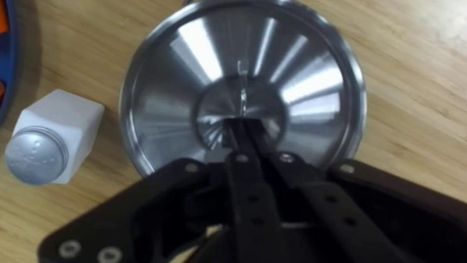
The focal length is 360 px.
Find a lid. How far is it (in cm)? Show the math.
Pixel: (165, 93)
Edges: (129, 67), (354, 55)
Apparent span = √((354 − 129)² + (67 − 55)²) = 225 px
Real span ≈ 11.1 cm
Distance from the camera = focal length × real span / apparent span = 360 × 11.1 / 225 = 17.8 cm
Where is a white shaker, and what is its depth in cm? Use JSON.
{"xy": [56, 132], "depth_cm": 18.7}
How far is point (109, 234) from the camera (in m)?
0.090
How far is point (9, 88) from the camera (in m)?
0.224
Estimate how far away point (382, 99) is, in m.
0.230
